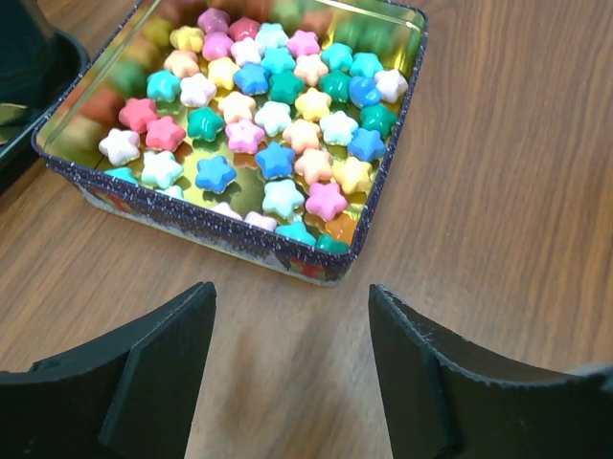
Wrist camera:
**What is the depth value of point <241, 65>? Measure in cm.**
25.4 centimetres

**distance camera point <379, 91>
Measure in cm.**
24.1 centimetres

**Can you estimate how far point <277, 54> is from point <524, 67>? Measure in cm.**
18.9 centimetres

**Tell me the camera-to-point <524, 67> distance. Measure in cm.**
28.4 centimetres

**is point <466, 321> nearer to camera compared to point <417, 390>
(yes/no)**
No

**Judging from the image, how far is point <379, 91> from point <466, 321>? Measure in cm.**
15.2 centimetres

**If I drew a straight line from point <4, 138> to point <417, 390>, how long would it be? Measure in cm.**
28.5 centimetres

